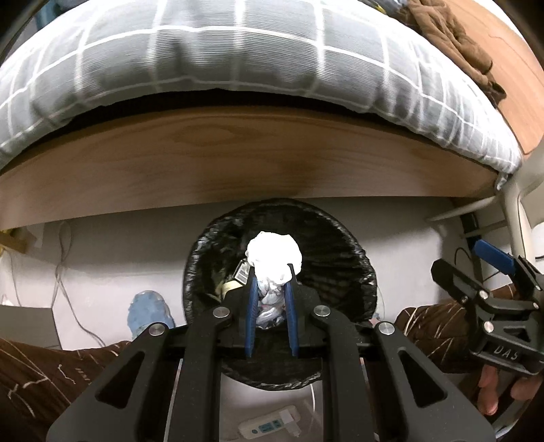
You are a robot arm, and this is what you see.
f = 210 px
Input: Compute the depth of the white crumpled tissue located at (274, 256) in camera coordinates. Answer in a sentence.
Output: The camera sees the white crumpled tissue located at (274, 256) at a depth of 117 millimeters.
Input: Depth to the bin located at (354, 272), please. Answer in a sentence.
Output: In this image, the depth of the bin located at (354, 272) is roughly 319 millimeters.
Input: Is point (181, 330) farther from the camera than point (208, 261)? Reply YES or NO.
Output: NO
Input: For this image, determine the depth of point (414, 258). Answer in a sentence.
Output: The camera's distance to point (414, 258) comes out to 635 millimeters.
